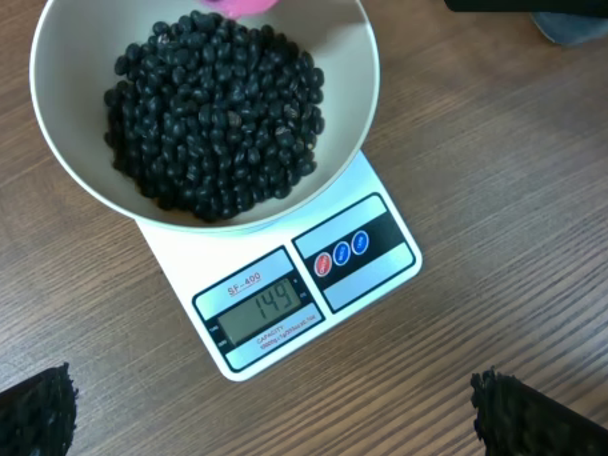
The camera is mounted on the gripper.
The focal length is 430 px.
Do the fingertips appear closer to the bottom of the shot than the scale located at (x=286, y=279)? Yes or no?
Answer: Yes
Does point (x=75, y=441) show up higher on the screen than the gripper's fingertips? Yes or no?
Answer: No
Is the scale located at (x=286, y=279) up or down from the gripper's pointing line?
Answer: Down
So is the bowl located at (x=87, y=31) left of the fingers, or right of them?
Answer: Left
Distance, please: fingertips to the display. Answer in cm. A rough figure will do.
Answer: 18 cm
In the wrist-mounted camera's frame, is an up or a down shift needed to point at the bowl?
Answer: Up
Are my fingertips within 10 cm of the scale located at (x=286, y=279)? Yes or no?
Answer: No
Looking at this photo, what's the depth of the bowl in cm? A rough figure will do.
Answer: 23 cm
